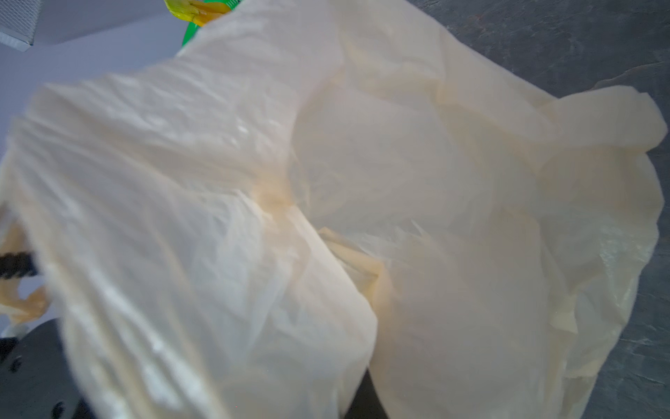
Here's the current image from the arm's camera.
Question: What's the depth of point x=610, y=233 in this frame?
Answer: 6.9 in

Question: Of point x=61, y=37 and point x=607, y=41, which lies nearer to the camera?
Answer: point x=607, y=41

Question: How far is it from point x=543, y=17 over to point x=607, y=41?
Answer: 2.2 in

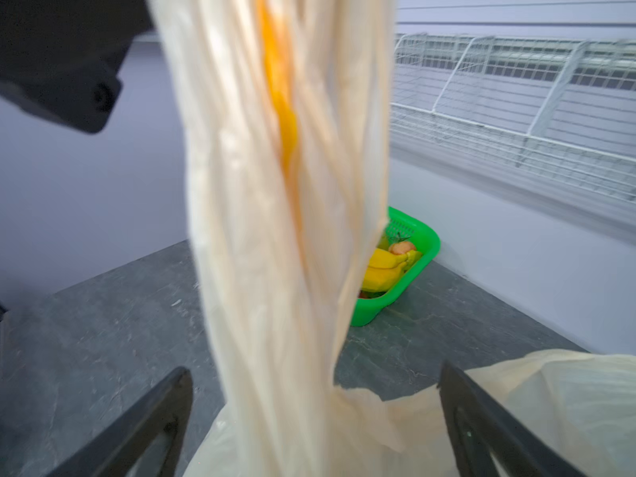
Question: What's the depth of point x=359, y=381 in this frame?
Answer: 15.6 in

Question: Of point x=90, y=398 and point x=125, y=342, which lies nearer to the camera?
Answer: point x=90, y=398

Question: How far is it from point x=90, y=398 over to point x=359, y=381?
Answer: 14.4 in

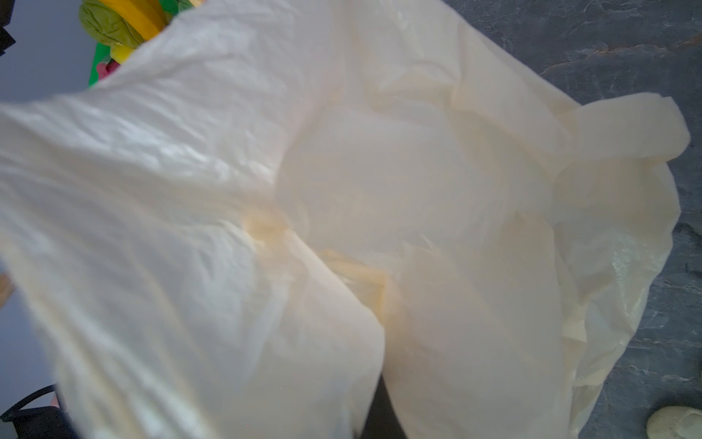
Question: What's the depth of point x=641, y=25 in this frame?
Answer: 7.8 in

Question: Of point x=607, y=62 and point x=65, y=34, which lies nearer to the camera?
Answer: point x=607, y=62

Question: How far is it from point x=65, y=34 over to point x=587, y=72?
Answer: 33.5 in

